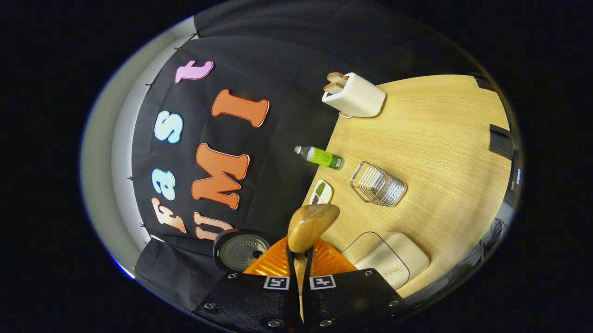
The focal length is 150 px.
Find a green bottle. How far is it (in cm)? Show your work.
Location: (319, 156)
Endpoints: (294, 148), (341, 164)
Size in pixels = sqrt((341 - 294)**2 + (164 - 148)**2) = 50 px
Real size ~ 19.0 cm
Distance = focal length * real size / size in pixels = 150 * 19.0 / 50 = 57.0 cm
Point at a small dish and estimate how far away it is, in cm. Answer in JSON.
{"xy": [319, 192], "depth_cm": 66.7}
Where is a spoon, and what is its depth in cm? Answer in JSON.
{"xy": [309, 226], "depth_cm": 9.8}
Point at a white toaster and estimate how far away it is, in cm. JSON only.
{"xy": [356, 95], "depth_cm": 35.9}
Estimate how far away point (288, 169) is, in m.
0.78
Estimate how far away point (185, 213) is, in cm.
72.6
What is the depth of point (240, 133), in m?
0.68
